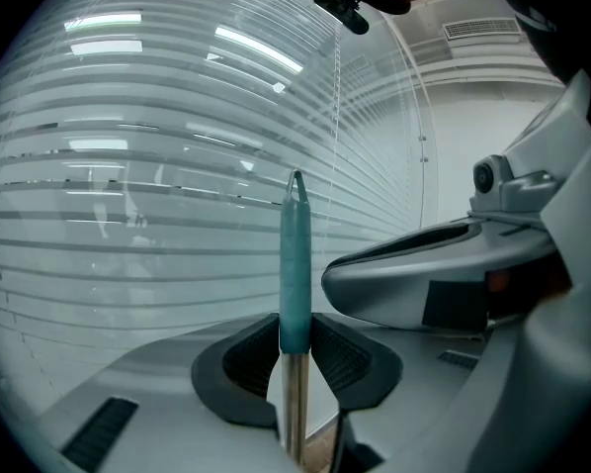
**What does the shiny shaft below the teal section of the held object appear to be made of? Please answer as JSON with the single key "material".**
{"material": "metal"}

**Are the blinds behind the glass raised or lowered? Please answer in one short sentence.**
The blinds are lowered.

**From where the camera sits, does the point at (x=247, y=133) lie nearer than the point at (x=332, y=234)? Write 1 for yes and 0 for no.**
1

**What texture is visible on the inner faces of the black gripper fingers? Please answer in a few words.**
Fine raised ridges

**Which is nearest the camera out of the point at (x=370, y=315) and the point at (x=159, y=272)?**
point at (x=370, y=315)

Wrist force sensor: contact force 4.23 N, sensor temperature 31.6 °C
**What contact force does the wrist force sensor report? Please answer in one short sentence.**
The wrist force sensor reports a contact force of 4.23 N.

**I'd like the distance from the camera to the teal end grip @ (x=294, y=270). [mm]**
98

